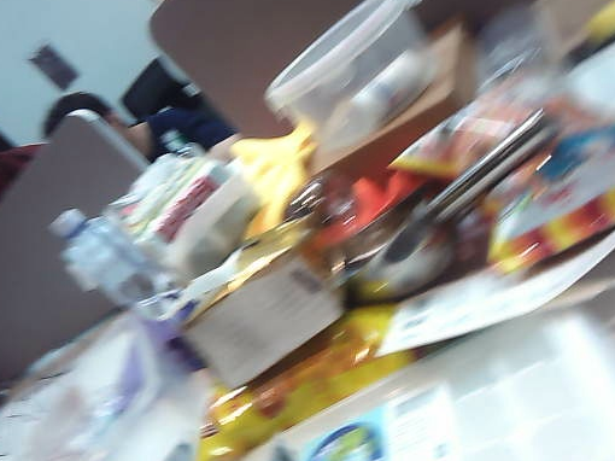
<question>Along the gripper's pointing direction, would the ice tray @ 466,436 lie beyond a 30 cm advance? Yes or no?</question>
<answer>No.</answer>
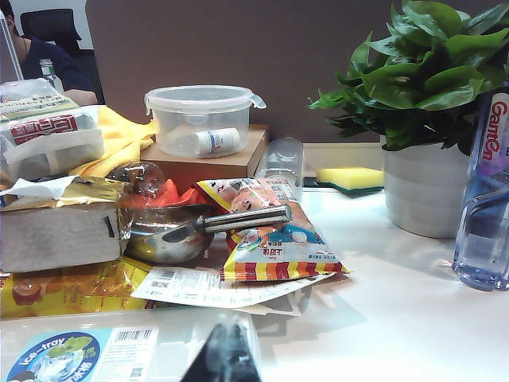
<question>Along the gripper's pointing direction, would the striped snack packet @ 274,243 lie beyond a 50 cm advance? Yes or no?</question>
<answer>No.</answer>
